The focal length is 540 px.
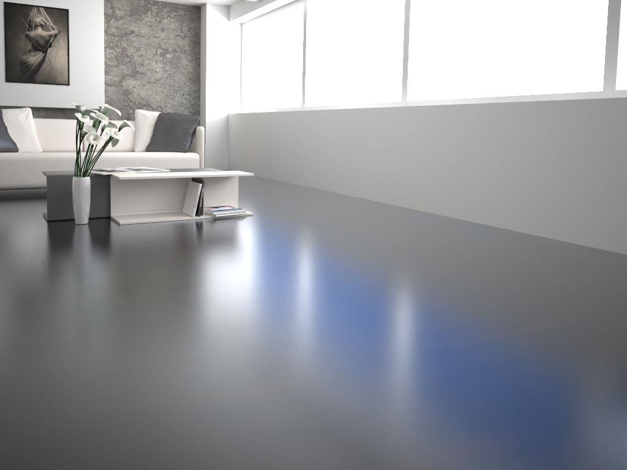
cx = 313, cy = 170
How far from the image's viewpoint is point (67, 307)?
1931 mm

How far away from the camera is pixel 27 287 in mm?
2151

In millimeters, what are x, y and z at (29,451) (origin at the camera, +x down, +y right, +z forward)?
(563, -568, 1080)

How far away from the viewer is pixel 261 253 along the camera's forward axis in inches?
112

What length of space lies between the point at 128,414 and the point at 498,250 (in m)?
2.32

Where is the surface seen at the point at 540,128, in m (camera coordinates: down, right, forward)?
(-0.27, 1.46, 3.46)

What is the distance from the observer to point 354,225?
3724 millimetres

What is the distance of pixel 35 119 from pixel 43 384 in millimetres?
4767

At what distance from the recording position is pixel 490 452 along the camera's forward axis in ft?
3.64

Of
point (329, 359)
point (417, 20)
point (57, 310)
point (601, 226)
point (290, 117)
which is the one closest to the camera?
point (329, 359)

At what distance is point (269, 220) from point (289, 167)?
106 inches

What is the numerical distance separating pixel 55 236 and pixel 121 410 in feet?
7.16

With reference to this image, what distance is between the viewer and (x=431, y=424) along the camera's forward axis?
3.98ft

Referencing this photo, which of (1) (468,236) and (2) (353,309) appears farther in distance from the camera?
(1) (468,236)

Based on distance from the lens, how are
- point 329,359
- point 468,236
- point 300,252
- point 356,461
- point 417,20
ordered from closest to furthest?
1. point 356,461
2. point 329,359
3. point 300,252
4. point 468,236
5. point 417,20

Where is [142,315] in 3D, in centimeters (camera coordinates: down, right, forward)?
(50, -59, 187)

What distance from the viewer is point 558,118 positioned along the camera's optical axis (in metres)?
3.35

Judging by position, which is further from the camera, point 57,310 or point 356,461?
point 57,310

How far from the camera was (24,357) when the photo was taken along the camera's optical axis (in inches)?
59.6

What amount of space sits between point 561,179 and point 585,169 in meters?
0.17

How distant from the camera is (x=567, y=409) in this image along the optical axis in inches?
50.8

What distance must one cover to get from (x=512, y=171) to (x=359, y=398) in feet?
8.88
